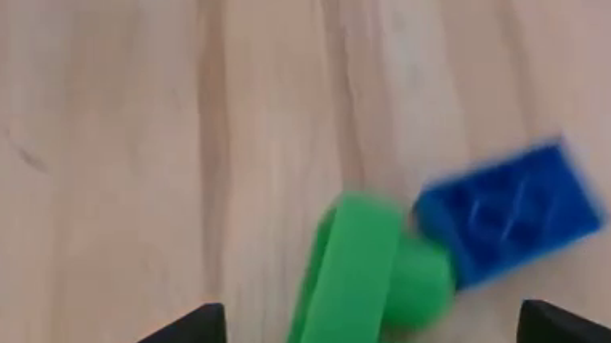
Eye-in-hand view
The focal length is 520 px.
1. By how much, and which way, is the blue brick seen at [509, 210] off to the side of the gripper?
5.0 cm right
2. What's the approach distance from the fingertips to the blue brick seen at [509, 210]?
Approx. 6.3 cm
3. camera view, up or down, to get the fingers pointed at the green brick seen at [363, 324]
Down
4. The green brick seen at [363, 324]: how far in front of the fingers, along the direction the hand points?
Approx. 3.1 cm
